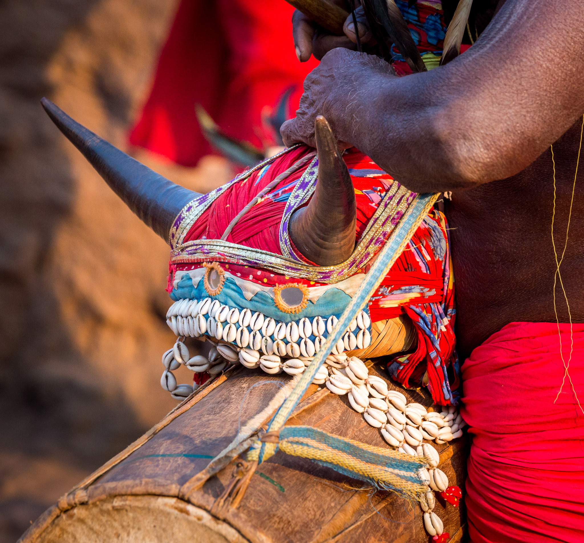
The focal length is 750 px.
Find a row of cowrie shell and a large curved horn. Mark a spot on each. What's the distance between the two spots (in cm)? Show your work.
Row of cowrie shell: at (268, 326), depth ≈ 71.0 cm
Large curved horn: at (126, 175), depth ≈ 87.2 cm
Gap across the image ≈ 23.6 cm
Depth gap = 87.2 - 71.0 = 16.2 cm
Distance = √(gap across the image² + depth gap²) = √(23.6² + 16.2²) = 28.6 cm
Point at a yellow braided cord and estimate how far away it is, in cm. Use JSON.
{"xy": [354, 305], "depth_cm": 61.4}
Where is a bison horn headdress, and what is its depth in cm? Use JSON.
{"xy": [308, 291], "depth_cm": 69.9}
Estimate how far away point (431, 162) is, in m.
0.562
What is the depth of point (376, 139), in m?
0.592
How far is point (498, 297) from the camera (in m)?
0.746
